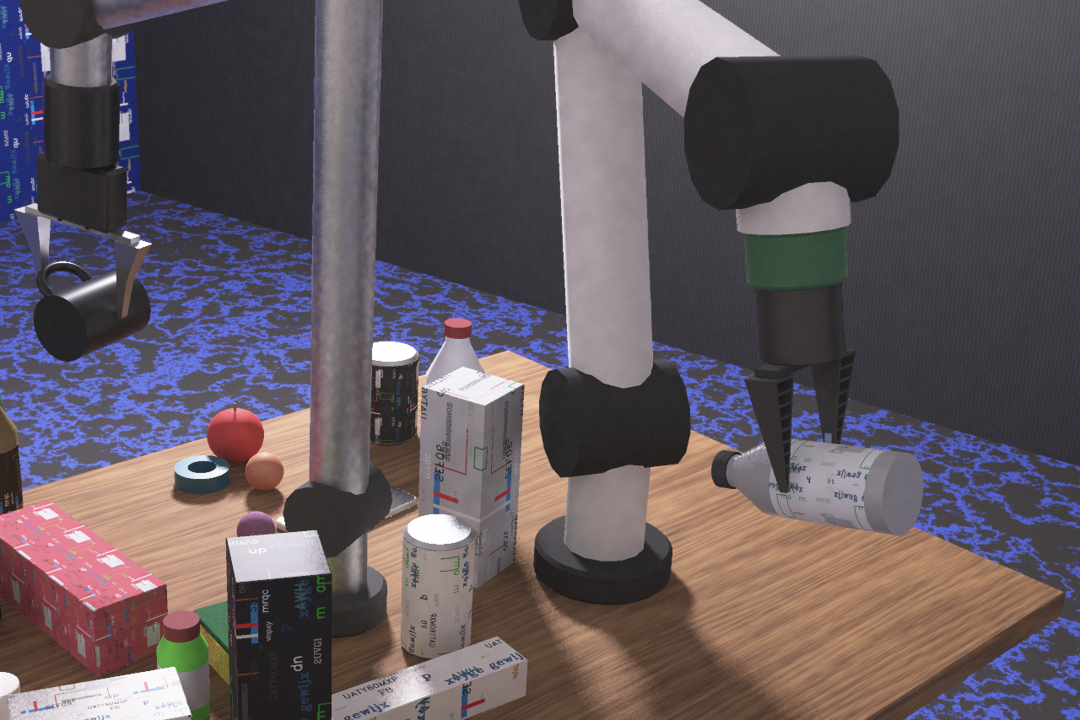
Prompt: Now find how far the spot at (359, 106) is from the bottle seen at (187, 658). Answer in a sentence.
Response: The bottle seen at (187, 658) and the spot at (359, 106) are 0.48 metres apart.

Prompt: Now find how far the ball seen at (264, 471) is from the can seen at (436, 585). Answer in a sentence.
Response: The can seen at (436, 585) and the ball seen at (264, 471) are 0.39 metres apart.

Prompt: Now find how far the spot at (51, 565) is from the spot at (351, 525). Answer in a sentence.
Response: The spot at (351, 525) and the spot at (51, 565) are 0.28 metres apart.

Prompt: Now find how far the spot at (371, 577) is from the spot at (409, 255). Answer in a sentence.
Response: The spot at (409, 255) and the spot at (371, 577) are 3.52 metres apart.

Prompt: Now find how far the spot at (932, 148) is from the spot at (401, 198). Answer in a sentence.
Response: The spot at (401, 198) and the spot at (932, 148) are 1.81 metres apart.

